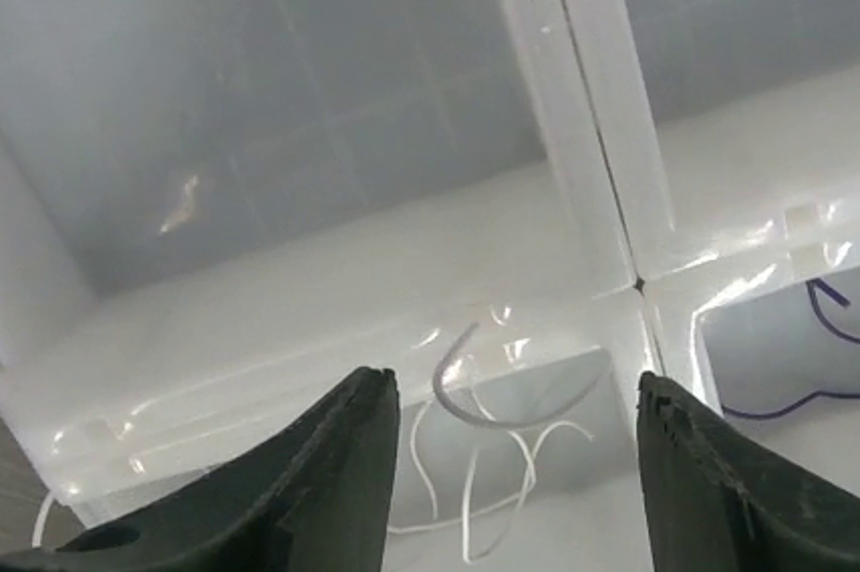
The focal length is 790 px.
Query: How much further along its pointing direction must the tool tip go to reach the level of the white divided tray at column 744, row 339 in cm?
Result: 7.3 cm
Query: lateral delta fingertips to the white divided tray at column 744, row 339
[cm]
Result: 7.3 cm right
